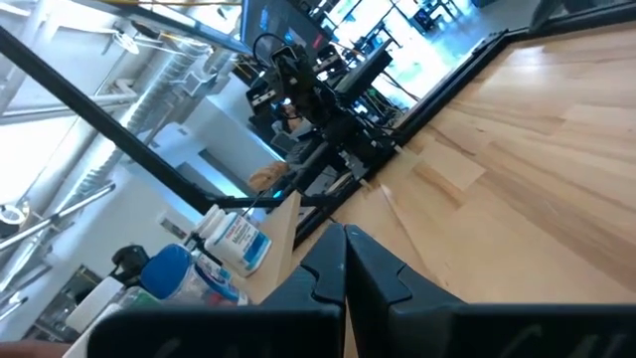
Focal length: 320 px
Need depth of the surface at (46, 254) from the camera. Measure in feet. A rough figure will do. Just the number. 15
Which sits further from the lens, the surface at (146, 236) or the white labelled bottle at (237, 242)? surface at (146, 236)
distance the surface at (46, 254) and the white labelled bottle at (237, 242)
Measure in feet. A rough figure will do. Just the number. 18
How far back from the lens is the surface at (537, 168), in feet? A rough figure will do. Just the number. 1
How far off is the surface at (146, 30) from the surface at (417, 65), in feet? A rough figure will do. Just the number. 11
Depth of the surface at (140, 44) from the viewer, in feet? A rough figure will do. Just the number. 13
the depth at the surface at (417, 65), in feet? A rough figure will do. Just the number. 14
